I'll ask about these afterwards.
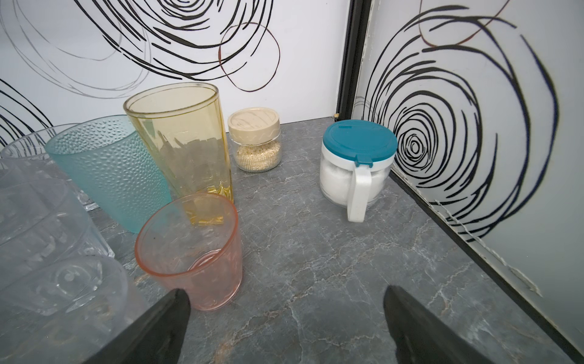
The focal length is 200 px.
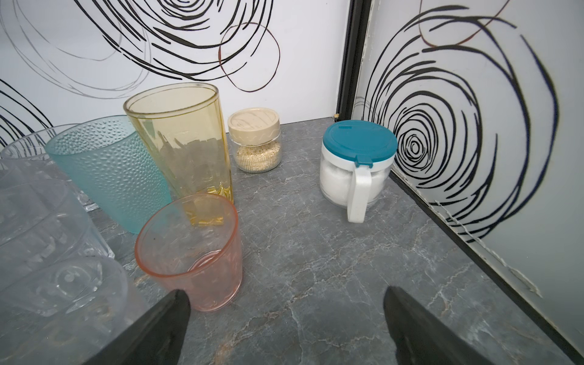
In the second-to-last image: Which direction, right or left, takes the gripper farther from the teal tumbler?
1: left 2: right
2
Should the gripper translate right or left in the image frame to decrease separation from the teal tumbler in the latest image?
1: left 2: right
1
